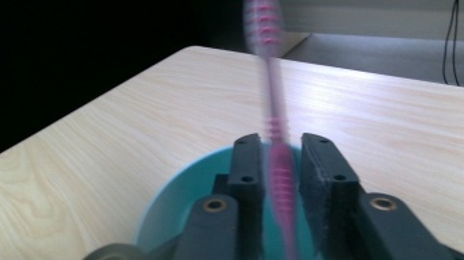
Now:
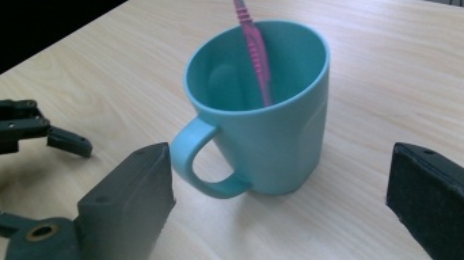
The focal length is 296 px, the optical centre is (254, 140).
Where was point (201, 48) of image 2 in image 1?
[166, 187]
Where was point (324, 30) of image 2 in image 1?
[329, 120]
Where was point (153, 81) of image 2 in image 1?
[129, 187]
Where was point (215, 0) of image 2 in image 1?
[205, 86]
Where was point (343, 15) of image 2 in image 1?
[348, 101]
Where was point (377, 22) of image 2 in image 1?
[388, 109]
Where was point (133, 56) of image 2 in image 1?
[111, 152]
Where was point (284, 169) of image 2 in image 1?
out of view
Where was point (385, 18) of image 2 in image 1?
[397, 104]
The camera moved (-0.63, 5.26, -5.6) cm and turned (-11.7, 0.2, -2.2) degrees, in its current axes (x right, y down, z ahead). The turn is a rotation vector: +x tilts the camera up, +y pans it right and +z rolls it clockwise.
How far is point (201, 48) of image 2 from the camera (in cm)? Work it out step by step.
Same point in image 1: (166, 187)
Lens distortion: small
With the camera's turn undone = (166, 187) rotated by (11.7, -0.2, 2.2) degrees = (165, 123)
Disparity in y = 123 - 48 = 75 px
Pixels from centre = 123 - 140 = -17 px
Depth = (focal length * move down - pixels from centre * move ahead) / disparity = (296 * 5.26 - (-17) * (-5.6)) / 75 = (1556.96 - 95.2) / 75 = 1461.76 / 75 = 19.5 cm
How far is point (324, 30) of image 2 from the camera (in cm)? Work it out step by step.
Same point in image 1: (329, 120)
Lens distortion: small
With the camera's turn undone = (329, 120) rotated by (11.7, -0.2, 2.2) degrees = (332, 61)
Disparity in y = 61 - 30 = 31 px
Pixels from centre = 61 - 140 = -79 px
Depth = (focal length * move down - pixels from centre * move ahead) / disparity = (296 * 5.26 - (-79) * (-5.6)) / 31 = (1556.96 - 442.4) / 31 = 1114.56 / 31 = 36.0 cm
